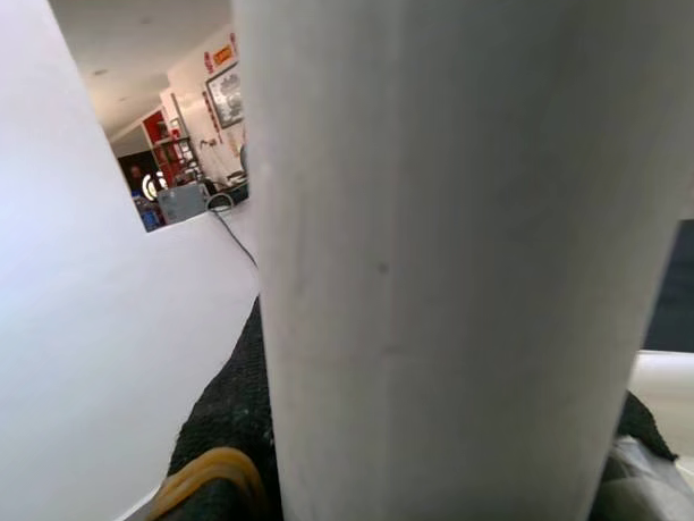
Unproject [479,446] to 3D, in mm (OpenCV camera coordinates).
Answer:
(17, 24, 59)

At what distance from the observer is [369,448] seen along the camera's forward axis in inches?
2.43

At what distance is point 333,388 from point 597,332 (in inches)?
1.32

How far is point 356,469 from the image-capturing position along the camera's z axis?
0.063 metres

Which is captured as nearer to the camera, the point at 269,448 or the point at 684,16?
the point at 684,16

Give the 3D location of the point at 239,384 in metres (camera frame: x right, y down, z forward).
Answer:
(-0.017, 0.019, 0.072)

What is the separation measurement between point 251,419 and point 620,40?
6.7 centimetres

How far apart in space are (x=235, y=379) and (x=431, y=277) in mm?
38

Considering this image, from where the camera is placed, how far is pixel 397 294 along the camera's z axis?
0.053 metres

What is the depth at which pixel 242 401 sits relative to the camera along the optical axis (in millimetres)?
70

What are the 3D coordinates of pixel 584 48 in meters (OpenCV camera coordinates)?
(0.023, -0.021, 0.044)

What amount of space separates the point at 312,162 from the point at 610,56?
0.106 feet

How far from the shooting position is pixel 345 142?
1.95 inches

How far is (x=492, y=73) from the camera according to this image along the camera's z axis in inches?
1.75

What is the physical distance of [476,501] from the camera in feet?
0.205

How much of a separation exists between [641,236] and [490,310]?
19 mm

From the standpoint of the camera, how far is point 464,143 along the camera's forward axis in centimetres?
4.7

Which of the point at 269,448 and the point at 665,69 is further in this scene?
the point at 269,448

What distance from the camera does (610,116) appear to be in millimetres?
46
